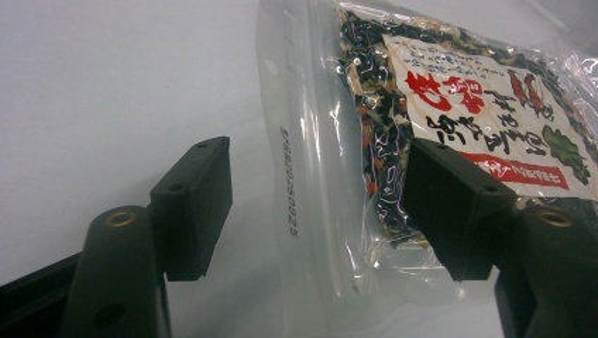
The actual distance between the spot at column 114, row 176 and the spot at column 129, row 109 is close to 1.3 inches.
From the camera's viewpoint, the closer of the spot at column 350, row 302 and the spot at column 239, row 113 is the spot at column 350, row 302.
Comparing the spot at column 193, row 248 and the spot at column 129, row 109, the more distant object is the spot at column 129, row 109.
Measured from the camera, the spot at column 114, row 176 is 4.4 inches away.
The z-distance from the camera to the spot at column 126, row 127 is 4.8 inches.
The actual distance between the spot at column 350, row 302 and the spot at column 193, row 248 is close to 2.6 inches.
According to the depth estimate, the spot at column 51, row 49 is 5.2 inches from the camera.
